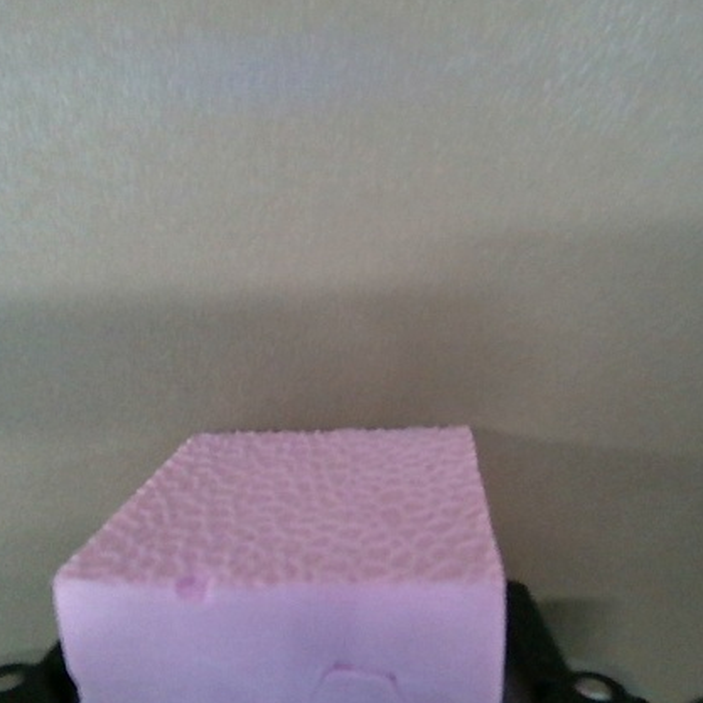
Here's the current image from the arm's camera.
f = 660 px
Question: Report the pink block at (295,577)'s offset above or below the gripper's aim line in the gripper's frame. Answer in centimeters. No need to be exact. Tell me briefly.
Answer: Offset is 4 centimetres up.

